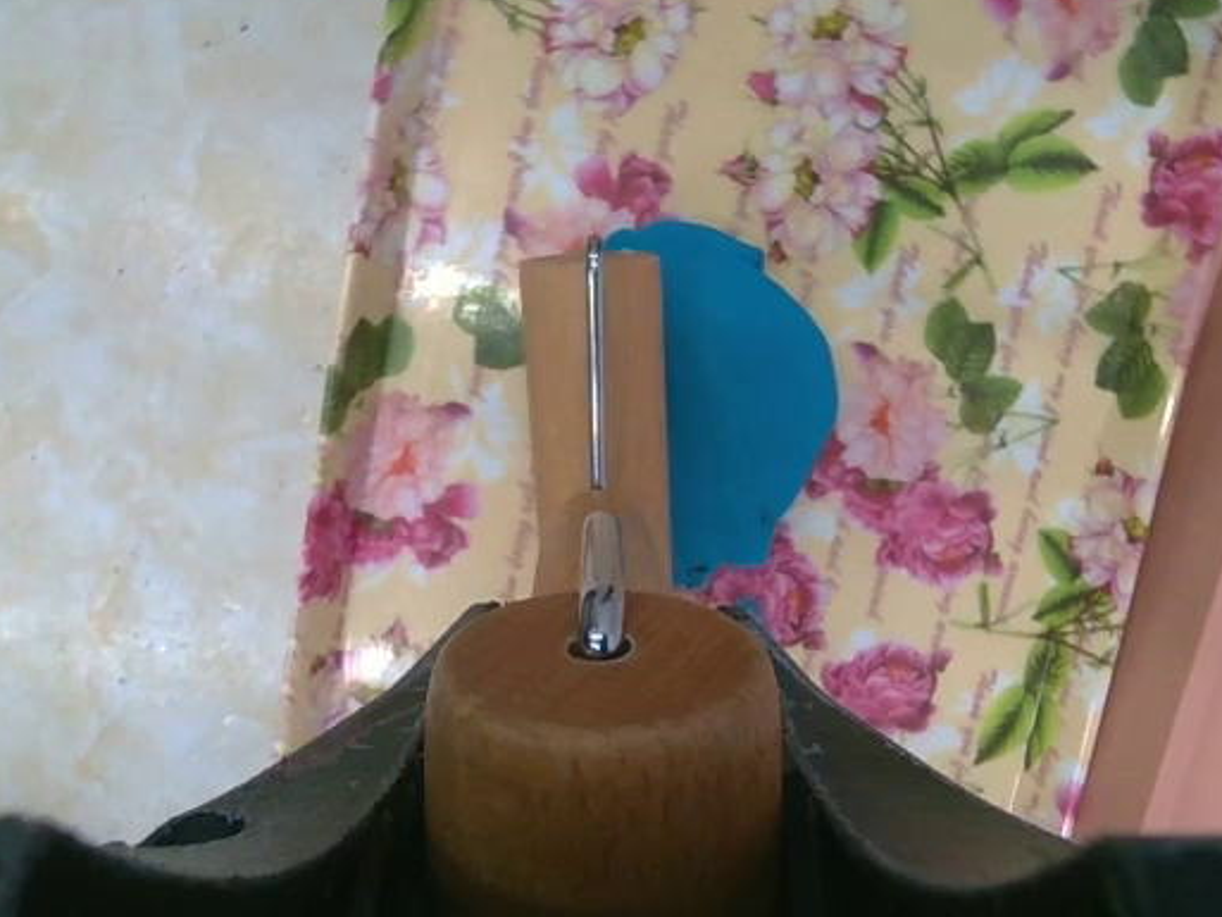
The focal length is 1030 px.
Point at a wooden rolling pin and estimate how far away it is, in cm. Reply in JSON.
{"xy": [601, 718], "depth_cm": 8.4}
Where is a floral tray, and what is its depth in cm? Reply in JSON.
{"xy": [958, 134], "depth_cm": 26.7}
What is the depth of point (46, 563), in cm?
25.8
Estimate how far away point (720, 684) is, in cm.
9.0
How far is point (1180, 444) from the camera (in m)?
0.279
